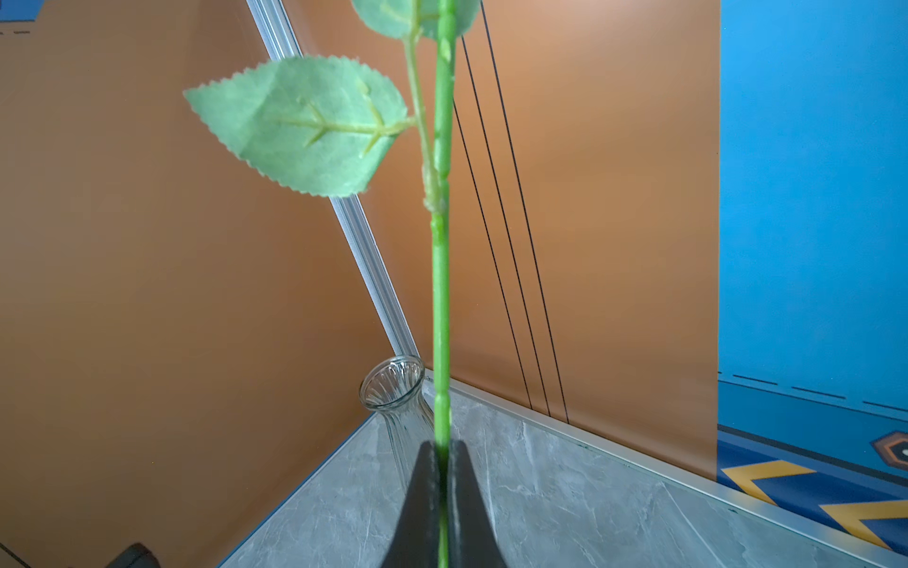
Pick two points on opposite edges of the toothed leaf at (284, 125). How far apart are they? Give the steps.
True size ~ 3.6 cm
Edge pixels: (255, 168), (332, 57)
Apparent size = sqrt((332 - 255)**2 + (168 - 57)**2) = 135 px
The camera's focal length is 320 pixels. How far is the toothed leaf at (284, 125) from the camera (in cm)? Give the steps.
Depth = focal length * true size / apparent size = 320 * 3.6 / 135 = 8.5 cm
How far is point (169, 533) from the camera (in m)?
0.532
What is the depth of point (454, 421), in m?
0.629
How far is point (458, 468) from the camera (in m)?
0.079
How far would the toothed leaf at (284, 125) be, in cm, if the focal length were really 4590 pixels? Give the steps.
Depth = focal length * true size / apparent size = 4590 * 3.6 / 135 = 122.4 cm
